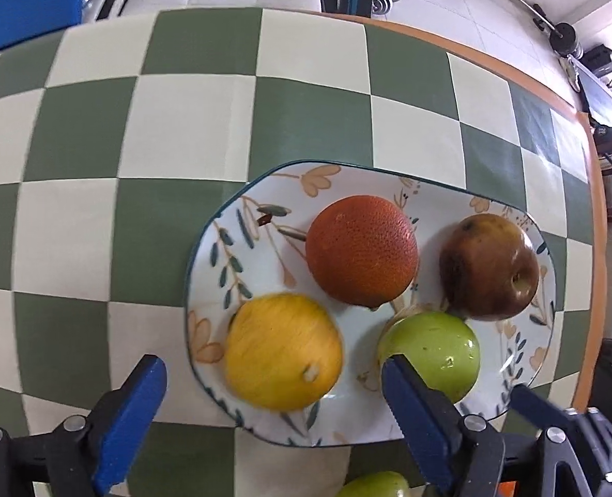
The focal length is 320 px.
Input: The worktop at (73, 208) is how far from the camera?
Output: 15.6 cm
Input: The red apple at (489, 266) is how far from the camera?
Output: 14.8 cm
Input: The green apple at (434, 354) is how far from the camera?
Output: 14.6 cm
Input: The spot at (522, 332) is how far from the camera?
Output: 21.0 cm
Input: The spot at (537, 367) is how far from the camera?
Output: 19.5 cm
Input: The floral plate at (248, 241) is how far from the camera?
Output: 16.4 cm
